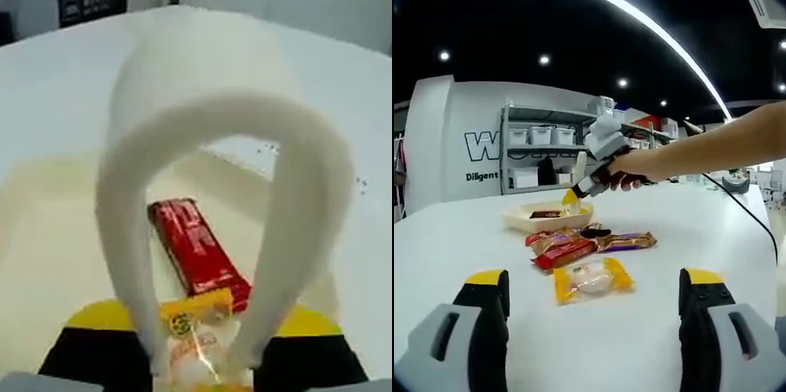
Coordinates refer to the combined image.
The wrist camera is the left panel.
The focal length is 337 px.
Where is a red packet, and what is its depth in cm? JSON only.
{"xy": [201, 246], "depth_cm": 18.4}
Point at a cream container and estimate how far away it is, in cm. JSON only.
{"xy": [12, 260], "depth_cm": 17.0}
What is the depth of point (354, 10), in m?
2.09
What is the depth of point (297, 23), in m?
2.33
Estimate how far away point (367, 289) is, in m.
0.18
